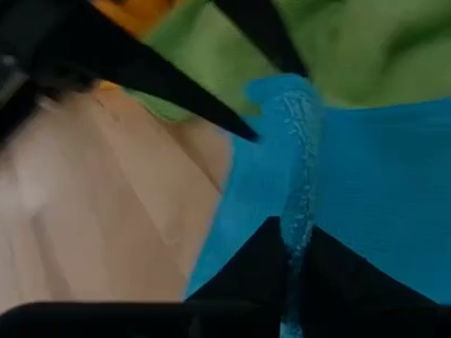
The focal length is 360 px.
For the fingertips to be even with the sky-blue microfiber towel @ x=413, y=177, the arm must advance 2.8 centimeters.
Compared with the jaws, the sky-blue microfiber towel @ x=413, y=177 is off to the right.
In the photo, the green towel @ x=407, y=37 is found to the right of the gripper.
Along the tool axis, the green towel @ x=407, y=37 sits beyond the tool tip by 6.8 centimeters.
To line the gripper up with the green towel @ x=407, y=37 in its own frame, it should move 5.3 centimeters right and 5.9 centimeters up.
